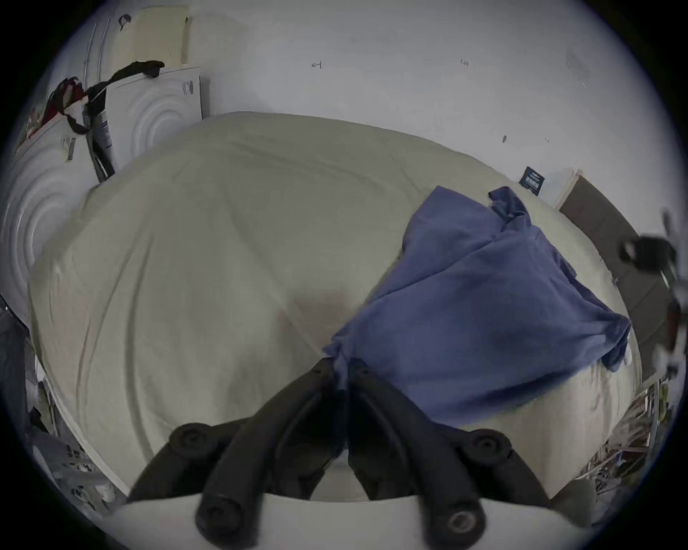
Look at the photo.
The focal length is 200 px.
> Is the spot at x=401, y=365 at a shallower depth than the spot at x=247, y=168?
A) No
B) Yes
B) Yes
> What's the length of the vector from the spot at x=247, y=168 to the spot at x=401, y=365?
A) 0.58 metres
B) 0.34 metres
B) 0.34 metres
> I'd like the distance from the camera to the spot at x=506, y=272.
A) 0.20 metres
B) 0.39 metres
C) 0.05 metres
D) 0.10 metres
A) 0.20 metres
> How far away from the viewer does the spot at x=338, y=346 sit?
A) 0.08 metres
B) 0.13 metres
B) 0.13 metres
